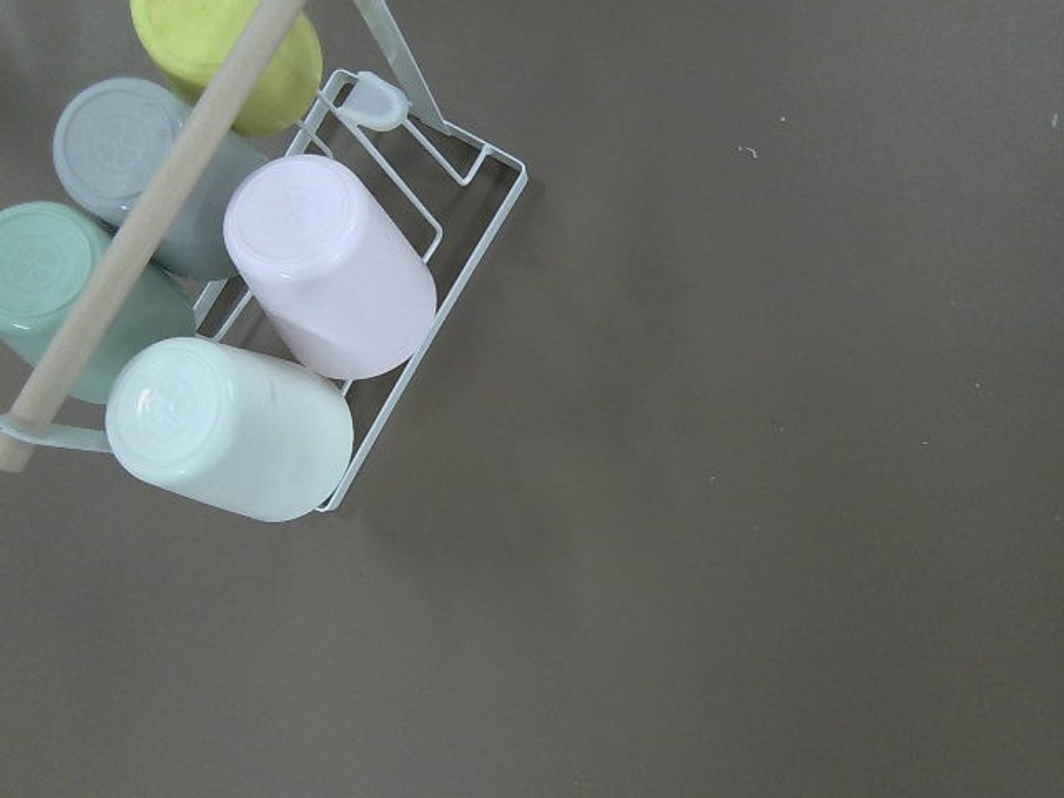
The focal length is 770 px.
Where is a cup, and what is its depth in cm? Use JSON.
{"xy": [238, 431], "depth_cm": 28.5}
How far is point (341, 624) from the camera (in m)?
0.429
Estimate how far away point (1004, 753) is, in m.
0.390
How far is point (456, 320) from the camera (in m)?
0.442
